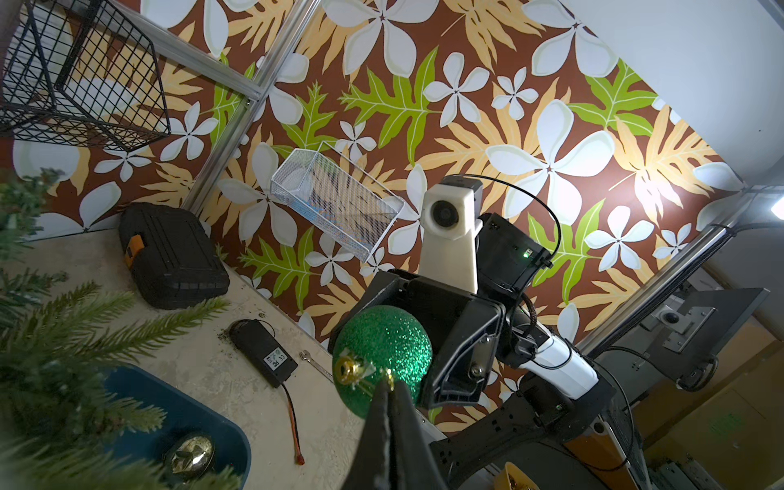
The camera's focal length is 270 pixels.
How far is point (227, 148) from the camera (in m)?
0.711
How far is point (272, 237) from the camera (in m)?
0.772
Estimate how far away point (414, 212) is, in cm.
70.3
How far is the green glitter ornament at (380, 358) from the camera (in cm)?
13.5
